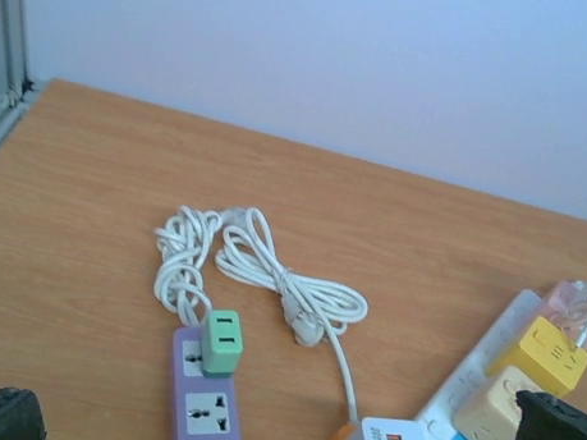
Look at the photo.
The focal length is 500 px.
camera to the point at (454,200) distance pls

77.8 cm.

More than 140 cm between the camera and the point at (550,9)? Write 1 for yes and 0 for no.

0

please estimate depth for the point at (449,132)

75.0 cm.

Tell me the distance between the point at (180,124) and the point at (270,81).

13.8 cm.

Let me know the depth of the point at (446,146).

76.7 cm.

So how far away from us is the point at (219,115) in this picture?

73.7 cm.

